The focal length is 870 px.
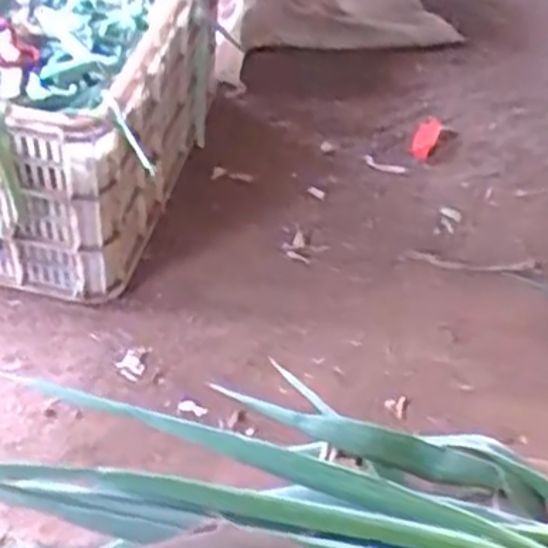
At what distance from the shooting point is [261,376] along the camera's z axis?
1167 millimetres

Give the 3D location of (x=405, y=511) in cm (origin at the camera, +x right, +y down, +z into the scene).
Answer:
(10.3, 18.7, 68.9)

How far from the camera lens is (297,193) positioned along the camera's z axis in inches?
57.50

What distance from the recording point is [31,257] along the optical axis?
3.993 feet

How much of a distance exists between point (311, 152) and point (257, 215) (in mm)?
194

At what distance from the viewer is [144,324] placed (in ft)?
4.077

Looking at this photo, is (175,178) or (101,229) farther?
(175,178)

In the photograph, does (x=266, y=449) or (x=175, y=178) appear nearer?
(x=266, y=449)

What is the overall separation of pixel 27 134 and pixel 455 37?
1.045 metres

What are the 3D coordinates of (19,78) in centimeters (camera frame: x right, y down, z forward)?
(-34.4, -26.3, 117.4)

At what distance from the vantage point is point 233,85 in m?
1.626

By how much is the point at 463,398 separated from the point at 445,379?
3.6 centimetres

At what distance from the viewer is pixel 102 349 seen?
1198 millimetres

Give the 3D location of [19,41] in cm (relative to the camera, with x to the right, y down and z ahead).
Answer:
(-36.1, -32.8, 123.4)

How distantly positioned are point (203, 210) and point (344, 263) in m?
0.261

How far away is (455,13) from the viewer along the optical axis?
2.123m

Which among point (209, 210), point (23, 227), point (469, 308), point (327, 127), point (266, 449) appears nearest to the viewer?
point (266, 449)

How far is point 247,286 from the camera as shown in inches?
53.94

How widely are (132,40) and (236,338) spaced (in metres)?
0.444

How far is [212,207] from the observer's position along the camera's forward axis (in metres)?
1.453

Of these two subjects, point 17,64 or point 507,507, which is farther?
point 17,64

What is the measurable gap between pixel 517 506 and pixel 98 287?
2.298ft

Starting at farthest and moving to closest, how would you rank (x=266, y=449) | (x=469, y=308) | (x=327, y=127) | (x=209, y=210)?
(x=327, y=127) → (x=209, y=210) → (x=469, y=308) → (x=266, y=449)
